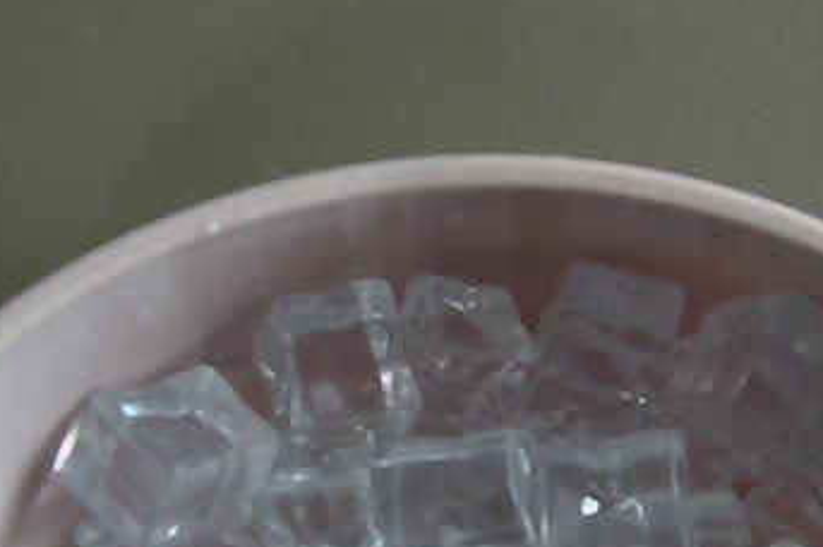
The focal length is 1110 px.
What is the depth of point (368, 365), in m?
0.18
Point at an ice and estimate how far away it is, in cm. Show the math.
Position in the image: (166, 461)
Edge pixels: (98, 391), (234, 527)
Apparent size = √((234 − 98)² + (527 − 391)²) = 192 px
True size ≈ 3.0 cm
Distance = focal length × true size ÷ apparent size = 1110 × 3.0 ÷ 192 = 17.3 cm
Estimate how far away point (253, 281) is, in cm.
16.0
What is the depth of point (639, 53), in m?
0.22
